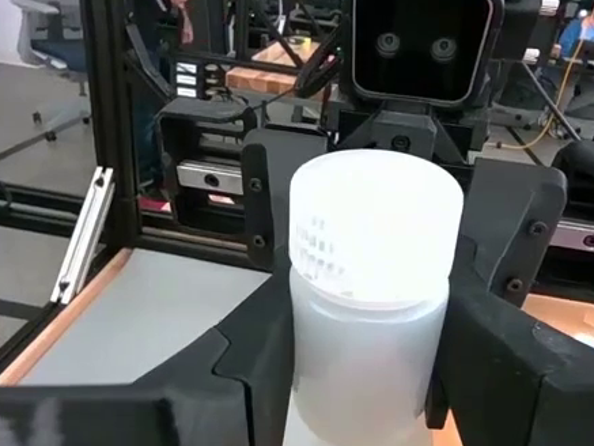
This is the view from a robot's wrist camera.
depth at the spot at <310, 131>: 15.4 cm
range the spot at <407, 211> to the spot at <125, 347>: 41.0 cm
the spot at <367, 182> distance from lens: 8.2 cm
deeper of the spot at <53, 196> and the spot at <426, 182>: The spot at <53, 196>
the spot at <476, 249> z distance from camera: 12.3 cm
the spot at <125, 347> or the spot at <407, 211> farther away: The spot at <125, 347>
spatial distance the spot at <426, 182> to the spot at <53, 196>: 64.1 cm
